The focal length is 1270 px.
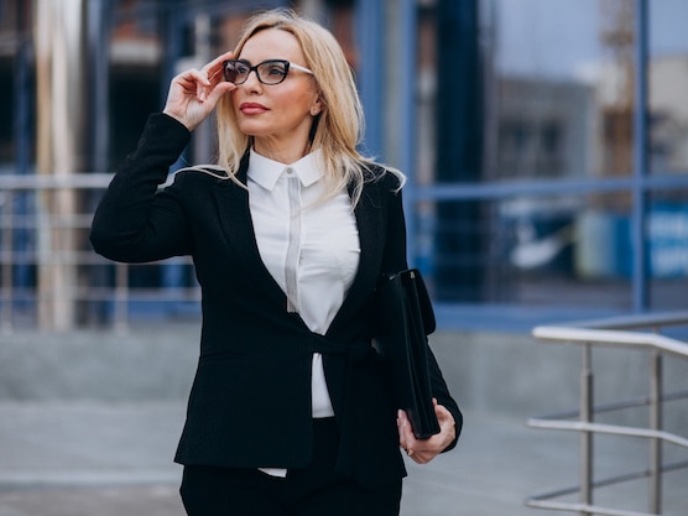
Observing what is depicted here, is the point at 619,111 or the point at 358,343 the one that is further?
the point at 619,111

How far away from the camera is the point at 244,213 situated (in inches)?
105

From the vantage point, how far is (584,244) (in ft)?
37.8

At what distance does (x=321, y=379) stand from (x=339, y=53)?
728 millimetres

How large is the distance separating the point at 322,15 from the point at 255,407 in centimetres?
1032

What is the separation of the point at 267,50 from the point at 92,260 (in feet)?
23.3

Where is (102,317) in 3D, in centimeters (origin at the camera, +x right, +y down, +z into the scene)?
(-186, 46, 978)

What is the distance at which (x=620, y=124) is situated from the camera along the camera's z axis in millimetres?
9721

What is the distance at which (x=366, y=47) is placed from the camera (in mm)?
9642

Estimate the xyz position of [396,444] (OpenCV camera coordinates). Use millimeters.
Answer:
(113, 400, 2719)

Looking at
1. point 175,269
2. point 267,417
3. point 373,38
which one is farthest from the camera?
point 175,269

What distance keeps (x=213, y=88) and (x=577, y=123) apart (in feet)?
26.5

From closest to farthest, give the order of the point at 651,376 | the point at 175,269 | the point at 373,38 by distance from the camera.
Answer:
1. the point at 651,376
2. the point at 373,38
3. the point at 175,269

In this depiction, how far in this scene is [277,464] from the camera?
2570 mm

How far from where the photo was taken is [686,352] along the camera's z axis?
4263mm

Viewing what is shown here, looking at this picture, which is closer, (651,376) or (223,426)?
(223,426)

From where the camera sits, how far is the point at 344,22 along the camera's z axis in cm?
1311

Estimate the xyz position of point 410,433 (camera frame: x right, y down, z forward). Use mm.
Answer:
(137, 365, 2639)

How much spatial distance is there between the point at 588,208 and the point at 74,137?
15.1 feet

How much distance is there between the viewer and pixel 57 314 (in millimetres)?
9654

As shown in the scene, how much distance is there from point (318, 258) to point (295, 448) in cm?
40

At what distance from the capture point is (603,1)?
9.74 metres

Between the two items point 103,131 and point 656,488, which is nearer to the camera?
point 656,488
